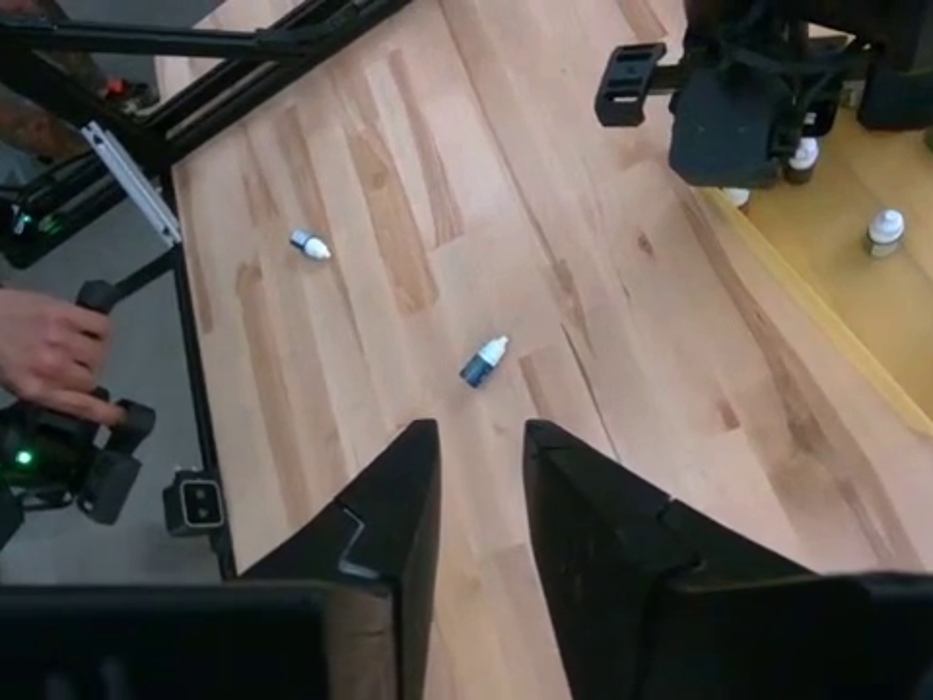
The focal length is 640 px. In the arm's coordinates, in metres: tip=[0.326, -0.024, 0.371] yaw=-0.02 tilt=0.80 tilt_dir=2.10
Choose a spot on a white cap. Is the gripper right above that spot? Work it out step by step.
White cap: at (887, 226)
Spot straight below the gripper: (712, 517)
Error right in the picture ~ 0.126 m
Error up in the picture ~ 0.171 m
Picture right, in the arm's axes = (cos(yaw), sin(yaw)) = (cos(-0.02), sin(-0.02)) = (1.000, -0.020)
Picture up, in the arm's axes = (-sin(yaw), cos(yaw)) = (0.020, 1.000)
Move = error right * picture right + error up * picture up = 0.126 * (1.000, -0.020) + 0.171 * (0.020, 1.000) = (0.129, 0.168) m
New position = tip + move = (0.326, -0.024) + (0.129, 0.168) = (0.455, 0.144) m
Length of the move = sqrt(0.129**2 + 0.168**2) = 0.212 m
Lined up (within 0.02 m)? 0.212 >= 0.02, so no
